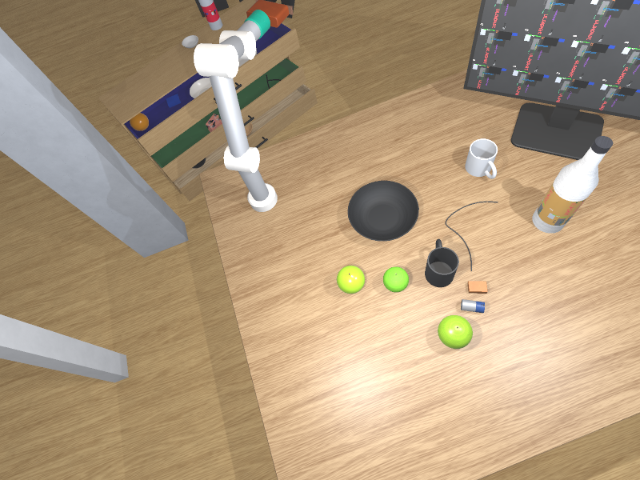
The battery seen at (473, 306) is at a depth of 0.924 m.
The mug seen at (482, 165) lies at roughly 1.059 m from the camera.
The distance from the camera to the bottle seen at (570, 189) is 0.841 m.
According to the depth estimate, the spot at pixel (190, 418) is 1.615 m from the camera.
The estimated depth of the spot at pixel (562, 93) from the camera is 1.017 m.
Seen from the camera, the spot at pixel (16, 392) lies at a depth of 1.785 m.
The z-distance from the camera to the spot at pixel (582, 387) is 0.838 m.
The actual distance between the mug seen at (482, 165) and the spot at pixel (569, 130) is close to 0.295 m.
